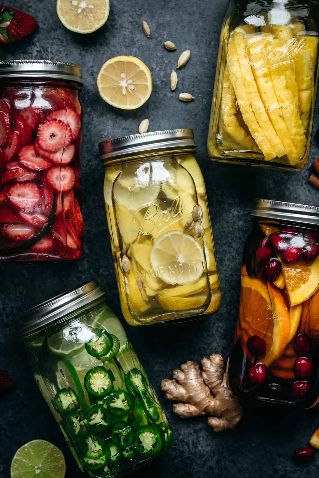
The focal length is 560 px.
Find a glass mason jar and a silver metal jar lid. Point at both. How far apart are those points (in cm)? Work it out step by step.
Glass mason jar: at (159, 227), depth ≈ 51.3 cm
Silver metal jar lid: at (145, 143), depth ≈ 50.5 cm
Offset in the image plane ≈ 7.7 cm
Depth offset = 51.3 - 50.5 = 0.8 cm
Straight-line distance = sqrt(offset in the image plane^2 + depth offset^2) = sqrt(7.7^2 + 0.8^2) = 7.7 cm
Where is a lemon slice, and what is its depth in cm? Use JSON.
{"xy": [125, 82], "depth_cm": 56.3}
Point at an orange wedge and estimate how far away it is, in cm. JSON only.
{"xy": [264, 316], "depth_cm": 51.9}
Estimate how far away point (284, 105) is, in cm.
50.1
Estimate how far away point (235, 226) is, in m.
0.59
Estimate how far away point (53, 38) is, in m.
0.58
